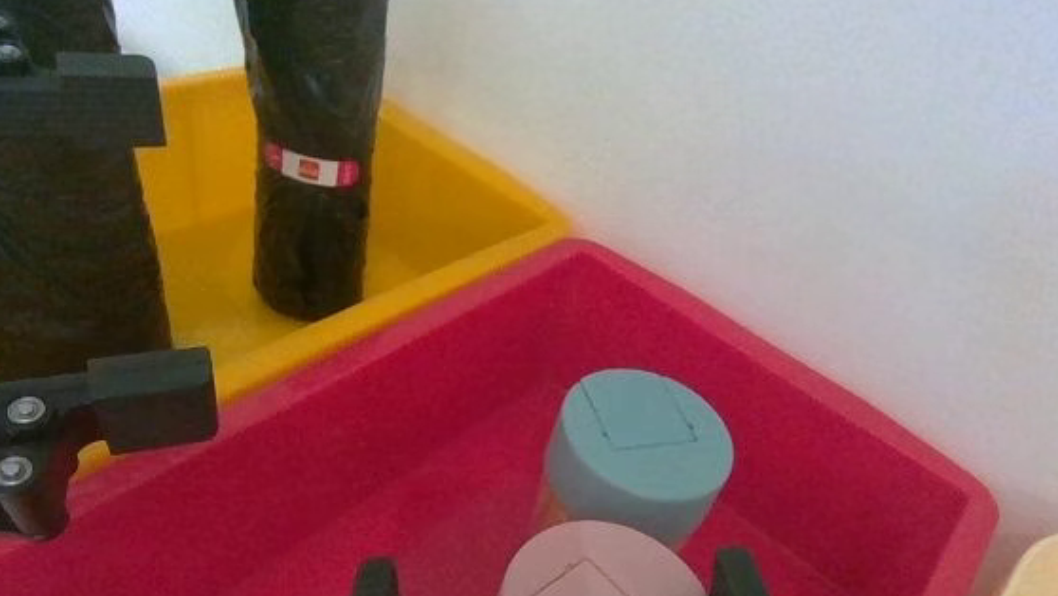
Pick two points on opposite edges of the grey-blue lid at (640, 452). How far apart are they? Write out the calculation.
Physical span ≈ 4.7 cm
Edge pixels: (555, 428), (726, 477)
Apparent span = sqrt((726 - 555)^2 + (477 - 428)^2) = 178 px
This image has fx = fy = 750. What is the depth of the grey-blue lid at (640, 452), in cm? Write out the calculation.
Depth = focal length * physical span / apparent span = 750 * 4.7 / 178 = 19.8 cm
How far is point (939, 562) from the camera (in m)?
0.210
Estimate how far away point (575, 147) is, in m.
0.305
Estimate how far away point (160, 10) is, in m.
0.442
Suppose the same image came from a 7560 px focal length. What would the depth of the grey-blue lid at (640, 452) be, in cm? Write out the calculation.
Depth = focal length * physical span / apparent span = 7560 * 4.7 / 178 = 199.6 cm
